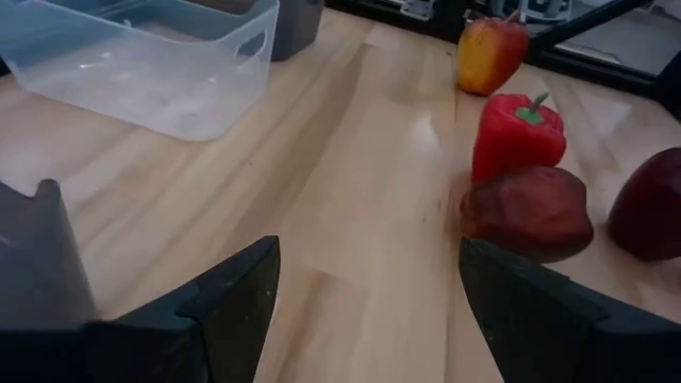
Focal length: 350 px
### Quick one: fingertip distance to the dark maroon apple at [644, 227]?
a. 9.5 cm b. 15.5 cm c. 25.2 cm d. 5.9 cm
c

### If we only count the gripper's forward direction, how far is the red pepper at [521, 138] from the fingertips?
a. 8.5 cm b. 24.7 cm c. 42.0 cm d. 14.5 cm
d

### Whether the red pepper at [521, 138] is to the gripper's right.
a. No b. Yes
b

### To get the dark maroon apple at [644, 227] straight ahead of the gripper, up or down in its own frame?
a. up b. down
b

